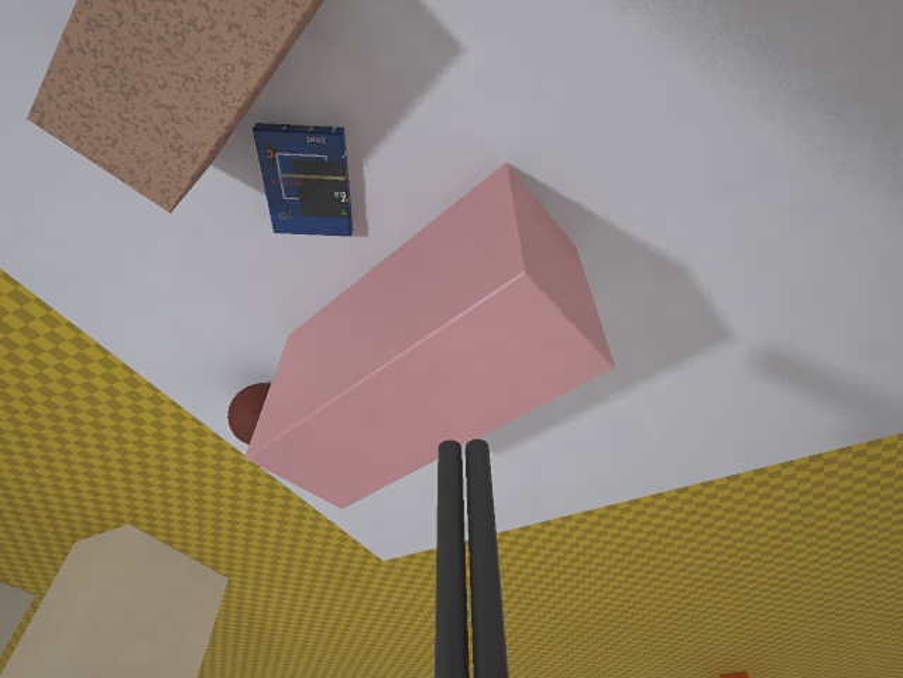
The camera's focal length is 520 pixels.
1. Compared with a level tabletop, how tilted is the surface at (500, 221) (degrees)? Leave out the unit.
90
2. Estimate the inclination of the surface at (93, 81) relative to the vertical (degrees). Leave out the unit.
90
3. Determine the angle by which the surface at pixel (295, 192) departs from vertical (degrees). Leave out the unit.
90
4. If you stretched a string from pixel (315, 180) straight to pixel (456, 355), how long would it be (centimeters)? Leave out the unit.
10.9
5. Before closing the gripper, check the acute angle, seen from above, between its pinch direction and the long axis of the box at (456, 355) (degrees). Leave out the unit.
39
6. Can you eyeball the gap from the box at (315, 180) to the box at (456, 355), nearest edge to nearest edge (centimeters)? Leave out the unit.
2.3
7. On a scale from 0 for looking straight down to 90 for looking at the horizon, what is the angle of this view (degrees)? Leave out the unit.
42
